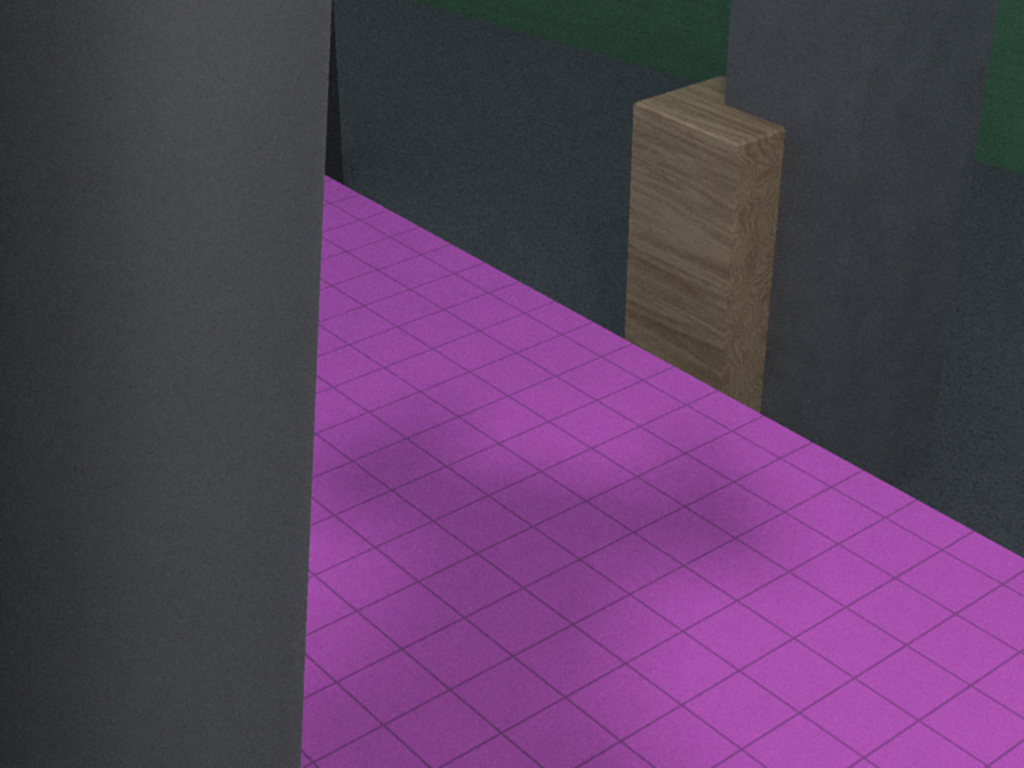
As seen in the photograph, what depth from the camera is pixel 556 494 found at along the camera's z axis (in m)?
0.84

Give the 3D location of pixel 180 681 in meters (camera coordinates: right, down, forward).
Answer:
(-0.053, 0.047, 0.262)

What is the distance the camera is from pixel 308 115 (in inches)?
9.82

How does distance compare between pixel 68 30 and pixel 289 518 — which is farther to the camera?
pixel 289 518

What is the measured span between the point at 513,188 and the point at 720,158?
1300mm

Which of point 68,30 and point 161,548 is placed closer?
point 68,30

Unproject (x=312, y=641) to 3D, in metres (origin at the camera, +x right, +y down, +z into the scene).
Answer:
(-0.089, 0.115, 0.737)

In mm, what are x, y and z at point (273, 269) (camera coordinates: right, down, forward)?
(-36, -17, 249)

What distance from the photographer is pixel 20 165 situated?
0.23 metres

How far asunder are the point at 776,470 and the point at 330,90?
260.4cm

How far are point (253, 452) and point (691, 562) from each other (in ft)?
1.81

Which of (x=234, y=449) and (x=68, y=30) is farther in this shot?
(x=234, y=449)

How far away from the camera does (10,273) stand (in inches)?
9.41

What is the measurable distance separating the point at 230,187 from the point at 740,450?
0.66 metres

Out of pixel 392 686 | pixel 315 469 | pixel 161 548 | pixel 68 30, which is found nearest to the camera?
pixel 68 30

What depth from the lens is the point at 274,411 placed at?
0.26 m

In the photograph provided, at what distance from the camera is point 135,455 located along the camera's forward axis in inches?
9.69

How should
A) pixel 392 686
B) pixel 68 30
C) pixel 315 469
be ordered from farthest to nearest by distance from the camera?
pixel 315 469 → pixel 392 686 → pixel 68 30

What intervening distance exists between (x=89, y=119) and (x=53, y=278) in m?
0.02

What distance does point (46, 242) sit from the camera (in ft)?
0.77

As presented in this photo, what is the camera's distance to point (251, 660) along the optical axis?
0.886ft

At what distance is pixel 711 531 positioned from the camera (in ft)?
2.66

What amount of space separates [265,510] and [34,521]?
0.116 ft
